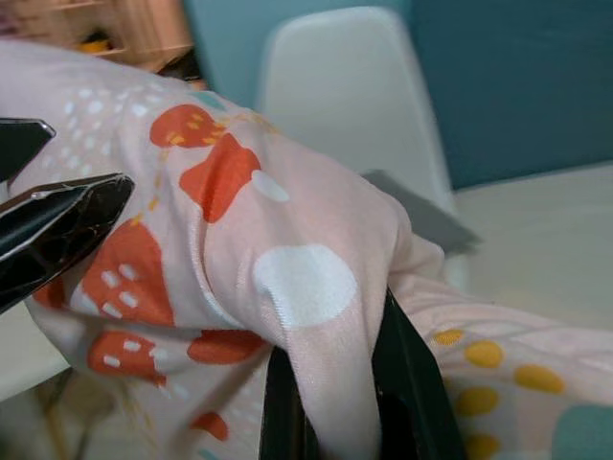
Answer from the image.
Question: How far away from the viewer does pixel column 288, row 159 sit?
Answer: Roughly 9.8 cm from the viewpoint.

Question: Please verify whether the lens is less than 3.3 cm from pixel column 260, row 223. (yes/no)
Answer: no

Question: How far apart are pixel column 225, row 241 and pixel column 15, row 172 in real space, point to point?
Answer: The distance is about 13.2 cm.

